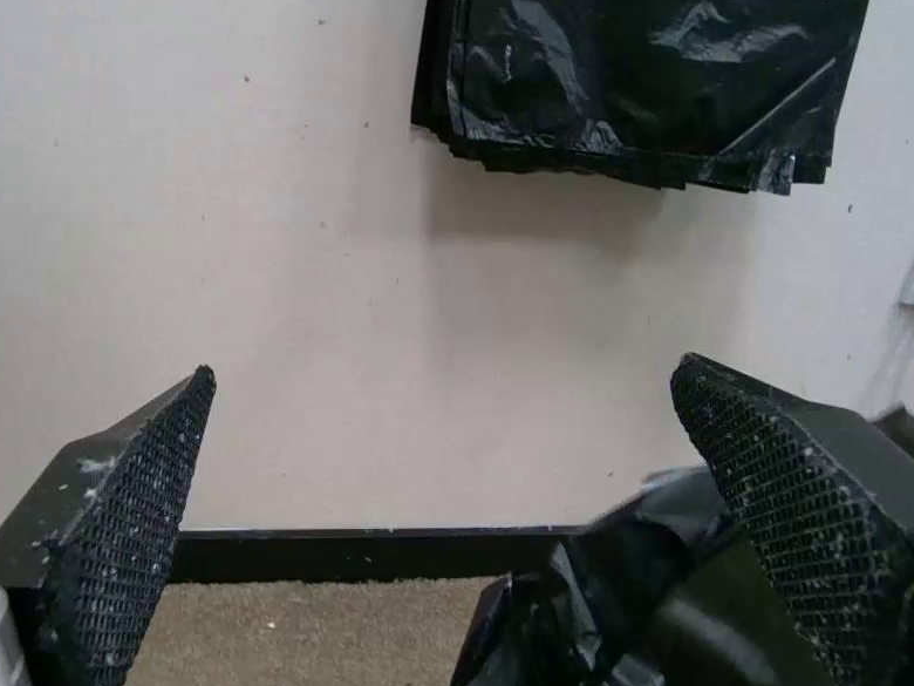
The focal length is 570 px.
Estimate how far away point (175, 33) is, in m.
0.475
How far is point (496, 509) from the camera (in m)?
0.695
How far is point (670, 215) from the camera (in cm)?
59.8
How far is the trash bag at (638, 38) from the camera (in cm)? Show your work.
Actual span ≈ 35.4 cm
Edges: (424, 28), (854, 49)
Span in the image = √((854 - 424)² + (49 - 28)²) = 431 px
Depth = focal length · actual span / span in the image = 570 · 35.4 / 431 = 46.8 cm
